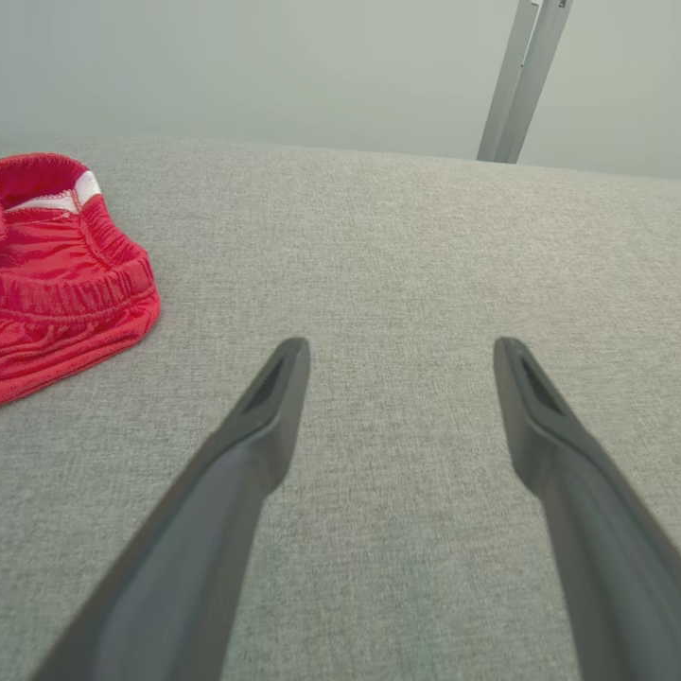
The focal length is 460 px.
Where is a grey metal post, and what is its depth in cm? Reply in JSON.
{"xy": [524, 75], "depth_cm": 66.7}
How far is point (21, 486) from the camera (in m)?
0.153
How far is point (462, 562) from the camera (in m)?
0.160
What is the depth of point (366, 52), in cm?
61.1
